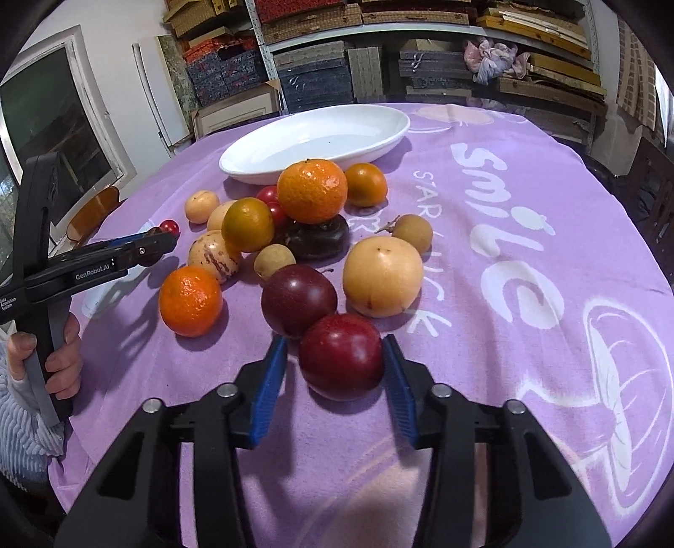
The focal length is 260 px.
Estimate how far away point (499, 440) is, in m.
0.056
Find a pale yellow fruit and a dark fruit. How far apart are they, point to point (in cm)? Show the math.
Pale yellow fruit: pixel (382, 276), depth ~ 12.3 cm
Dark fruit: pixel (340, 350), depth ~ 9.9 cm
Difference in the image plane ~ 3.6 cm
Depth difference = 12.3 - 9.9 = 2.4 cm
Straight-line distance = sqrt(difference in the image plane**2 + depth difference**2) = sqrt(3.6**2 + 2.4**2) = 4.3 cm
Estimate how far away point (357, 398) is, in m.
0.105
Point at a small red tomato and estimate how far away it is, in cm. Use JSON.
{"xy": [268, 194], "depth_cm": 21.5}
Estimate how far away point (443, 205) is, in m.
0.201
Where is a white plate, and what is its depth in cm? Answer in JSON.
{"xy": [347, 135], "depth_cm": 33.7}
